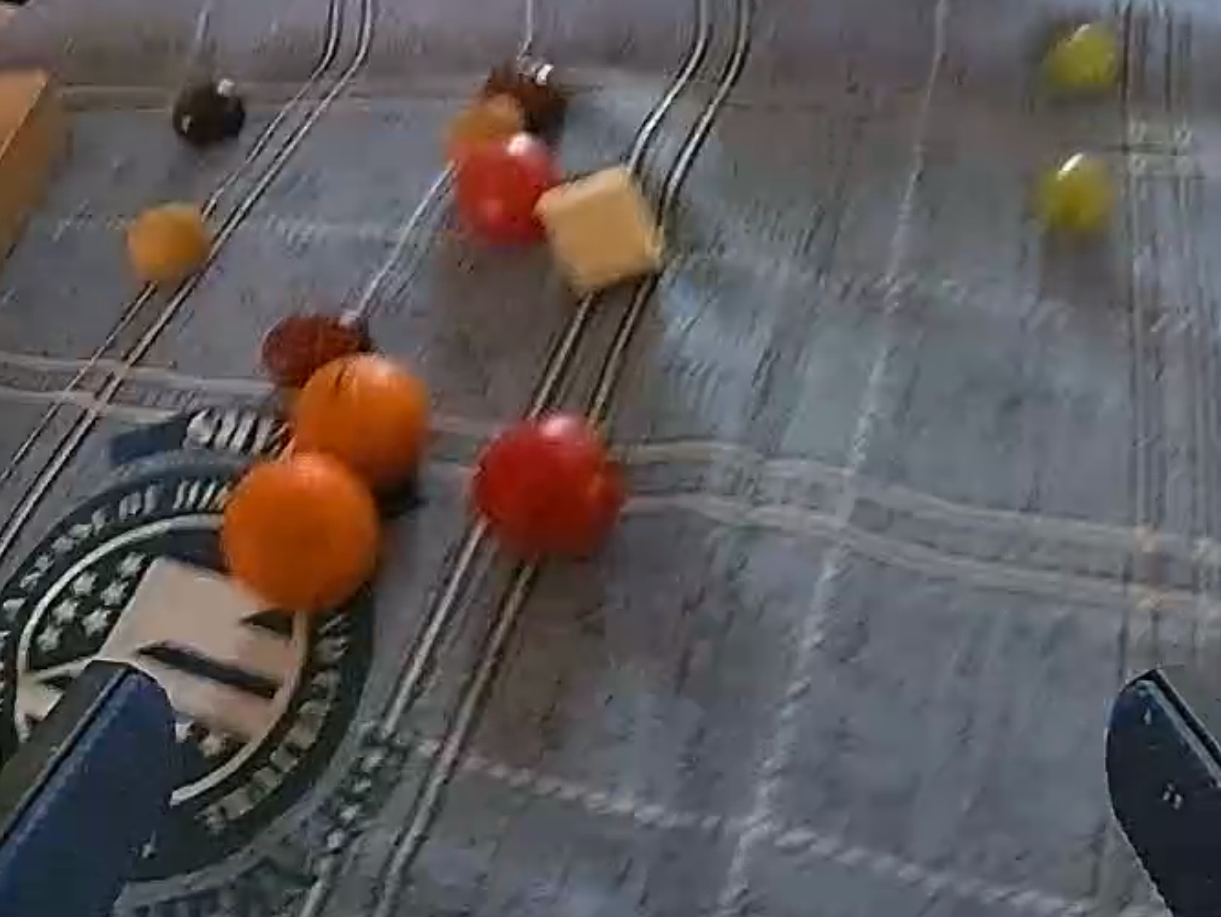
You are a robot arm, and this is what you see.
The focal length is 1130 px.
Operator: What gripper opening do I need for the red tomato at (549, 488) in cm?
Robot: 3.1 cm
